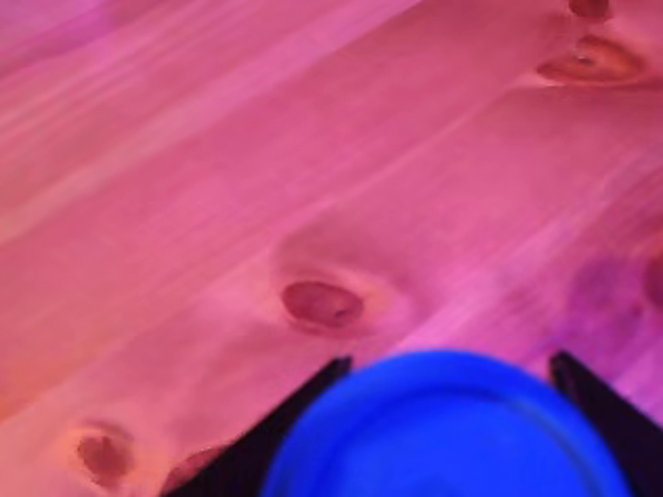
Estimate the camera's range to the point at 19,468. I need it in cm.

24.8 centimeters

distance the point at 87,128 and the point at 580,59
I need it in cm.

16.2 centimeters

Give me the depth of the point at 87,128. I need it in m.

0.295 meters

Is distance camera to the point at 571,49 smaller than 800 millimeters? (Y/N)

Y

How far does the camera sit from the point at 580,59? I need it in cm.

31.6 centimeters

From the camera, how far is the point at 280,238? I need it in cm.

28.0 centimeters

